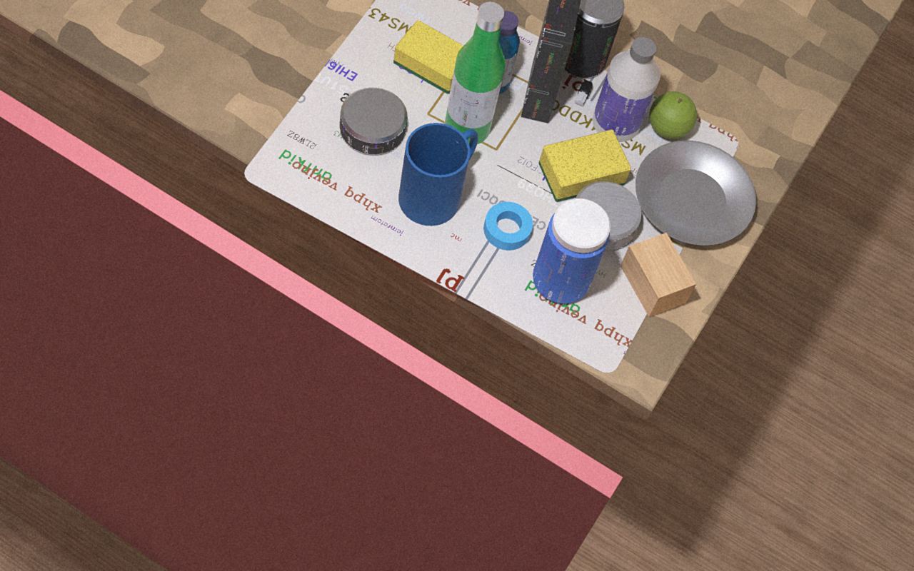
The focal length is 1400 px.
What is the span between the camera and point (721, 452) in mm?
2322

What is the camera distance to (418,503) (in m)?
1.294

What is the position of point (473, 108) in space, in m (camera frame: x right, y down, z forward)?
(0.021, -0.219, 1.730)

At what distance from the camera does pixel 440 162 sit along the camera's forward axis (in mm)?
1745

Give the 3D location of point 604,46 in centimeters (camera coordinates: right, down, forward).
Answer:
(19.1, -30.9, 181.7)

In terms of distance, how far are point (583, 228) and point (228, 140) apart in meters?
0.477

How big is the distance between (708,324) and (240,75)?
1.005 meters

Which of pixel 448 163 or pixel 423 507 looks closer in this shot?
pixel 423 507

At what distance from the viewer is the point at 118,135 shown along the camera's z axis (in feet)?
8.138

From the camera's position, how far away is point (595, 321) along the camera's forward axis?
170.3 cm

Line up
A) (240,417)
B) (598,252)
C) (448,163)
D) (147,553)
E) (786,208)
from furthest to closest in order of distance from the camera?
(786,208) → (147,553) → (448,163) → (598,252) → (240,417)

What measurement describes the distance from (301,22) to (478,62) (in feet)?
1.047

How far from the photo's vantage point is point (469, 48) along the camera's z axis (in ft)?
5.460

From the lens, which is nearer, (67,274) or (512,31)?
(67,274)

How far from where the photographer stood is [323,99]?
181.1cm

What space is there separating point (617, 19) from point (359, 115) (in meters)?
0.348

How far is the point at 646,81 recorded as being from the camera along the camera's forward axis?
1731mm
